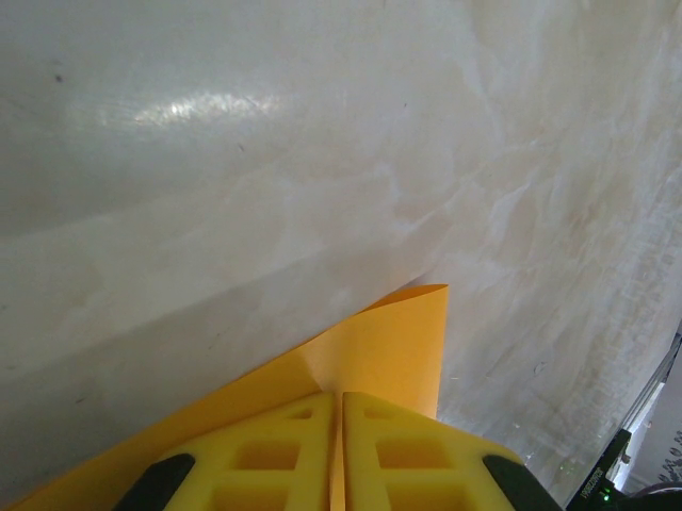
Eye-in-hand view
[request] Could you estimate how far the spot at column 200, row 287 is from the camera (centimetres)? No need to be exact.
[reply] 6 centimetres
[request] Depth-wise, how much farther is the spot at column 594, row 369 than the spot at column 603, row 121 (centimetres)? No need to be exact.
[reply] 12 centimetres
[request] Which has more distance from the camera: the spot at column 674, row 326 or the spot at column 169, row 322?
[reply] the spot at column 674, row 326
